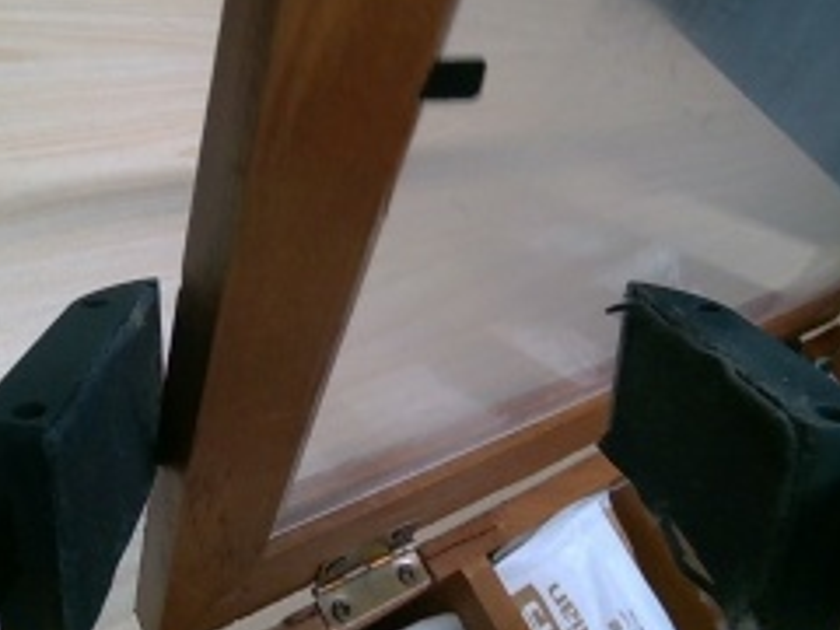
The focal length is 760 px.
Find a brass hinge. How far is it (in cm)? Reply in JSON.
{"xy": [362, 586], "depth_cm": 14.2}
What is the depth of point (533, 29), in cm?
7.4
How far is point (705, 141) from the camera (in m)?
0.119
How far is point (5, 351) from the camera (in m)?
0.197
